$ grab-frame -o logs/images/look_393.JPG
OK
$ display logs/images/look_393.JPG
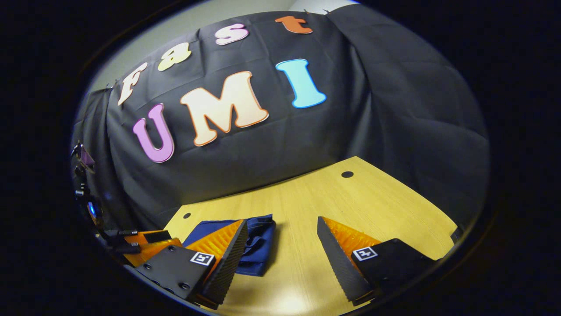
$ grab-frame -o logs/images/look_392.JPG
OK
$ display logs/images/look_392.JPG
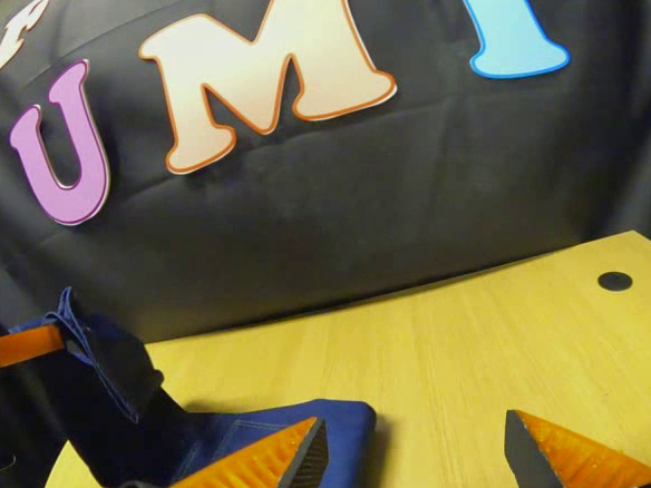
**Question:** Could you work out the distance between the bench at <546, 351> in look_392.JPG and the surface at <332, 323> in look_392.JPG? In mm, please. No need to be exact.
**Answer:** 369 millimetres.

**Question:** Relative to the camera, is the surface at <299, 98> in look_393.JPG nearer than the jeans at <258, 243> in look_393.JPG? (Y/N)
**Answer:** N.

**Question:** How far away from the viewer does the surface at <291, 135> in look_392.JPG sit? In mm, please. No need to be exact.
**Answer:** 528 millimetres.

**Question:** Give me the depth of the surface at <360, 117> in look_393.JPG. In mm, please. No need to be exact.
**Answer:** 667 millimetres.

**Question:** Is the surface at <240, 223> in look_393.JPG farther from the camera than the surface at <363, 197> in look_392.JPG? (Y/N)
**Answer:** N.

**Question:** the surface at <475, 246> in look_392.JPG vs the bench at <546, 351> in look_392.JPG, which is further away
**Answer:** The surface at <475, 246> in look_392.JPG.

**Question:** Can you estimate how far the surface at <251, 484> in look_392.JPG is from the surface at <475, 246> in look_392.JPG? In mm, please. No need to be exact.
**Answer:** 561 millimetres.

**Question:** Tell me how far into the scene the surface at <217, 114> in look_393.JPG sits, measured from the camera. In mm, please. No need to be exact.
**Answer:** 568 millimetres.

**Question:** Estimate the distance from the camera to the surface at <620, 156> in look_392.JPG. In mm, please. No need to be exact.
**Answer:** 465 millimetres.

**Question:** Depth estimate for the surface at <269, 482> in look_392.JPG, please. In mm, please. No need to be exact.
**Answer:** 92 millimetres.

